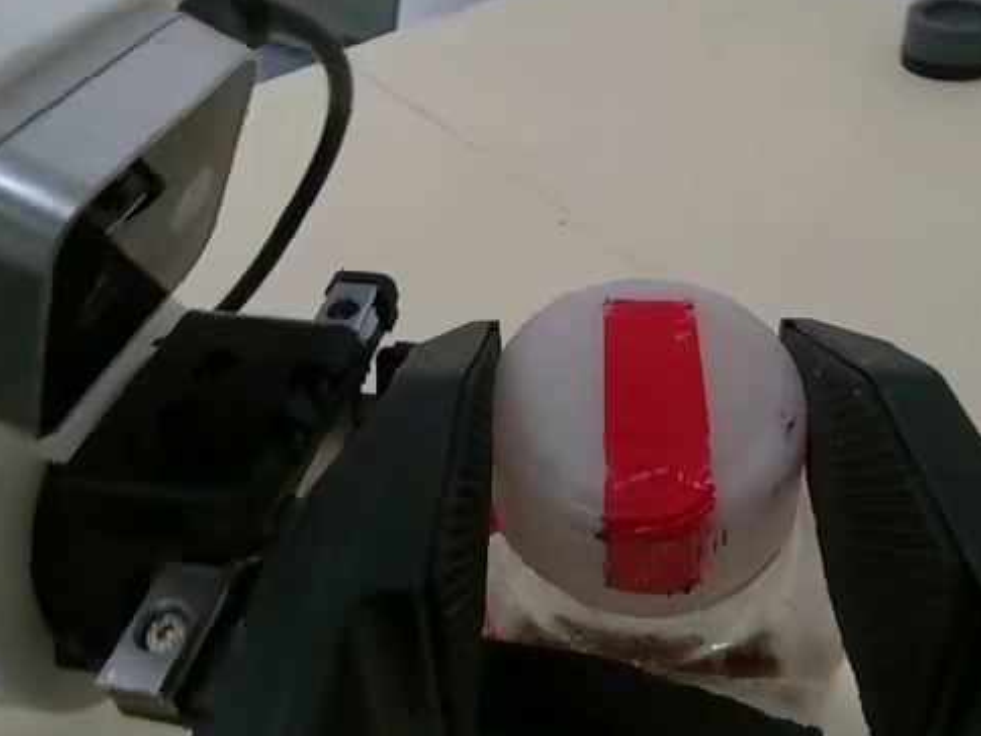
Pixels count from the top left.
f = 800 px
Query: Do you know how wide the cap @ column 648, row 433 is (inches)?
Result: 1.3 in
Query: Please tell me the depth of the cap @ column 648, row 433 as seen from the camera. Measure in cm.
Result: 8.4 cm
